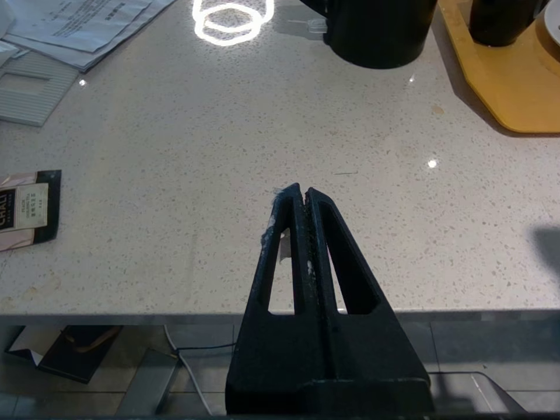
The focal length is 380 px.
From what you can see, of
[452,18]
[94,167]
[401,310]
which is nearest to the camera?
[401,310]

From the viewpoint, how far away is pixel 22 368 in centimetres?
103.4

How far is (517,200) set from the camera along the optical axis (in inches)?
15.76

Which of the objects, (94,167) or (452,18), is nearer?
(94,167)

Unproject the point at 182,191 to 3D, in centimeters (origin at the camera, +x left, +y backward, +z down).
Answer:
(10.3, -40.0, -2.1)

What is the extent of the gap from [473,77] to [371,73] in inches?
4.77

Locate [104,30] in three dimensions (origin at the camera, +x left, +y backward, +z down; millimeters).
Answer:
(251, -534, -256)

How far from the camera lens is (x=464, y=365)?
1.101 metres

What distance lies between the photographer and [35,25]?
0.538 metres

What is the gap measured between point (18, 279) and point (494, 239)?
45.8 cm

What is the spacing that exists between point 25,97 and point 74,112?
67 mm

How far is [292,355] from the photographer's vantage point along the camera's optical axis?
0.075m

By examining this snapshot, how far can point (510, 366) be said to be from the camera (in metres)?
1.104

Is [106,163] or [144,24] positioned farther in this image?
[144,24]

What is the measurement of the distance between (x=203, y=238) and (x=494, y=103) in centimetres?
36.8

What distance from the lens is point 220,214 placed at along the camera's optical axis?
386 millimetres

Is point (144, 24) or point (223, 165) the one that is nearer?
point (223, 165)

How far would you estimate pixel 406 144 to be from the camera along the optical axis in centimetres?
43.9

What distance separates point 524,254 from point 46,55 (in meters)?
0.614

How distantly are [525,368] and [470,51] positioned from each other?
3.318 feet

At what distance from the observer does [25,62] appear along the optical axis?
1.629 feet

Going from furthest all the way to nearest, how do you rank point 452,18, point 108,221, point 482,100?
1. point 452,18
2. point 482,100
3. point 108,221

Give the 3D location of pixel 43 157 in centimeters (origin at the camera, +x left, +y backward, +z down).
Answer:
(26.8, -42.1, -5.9)
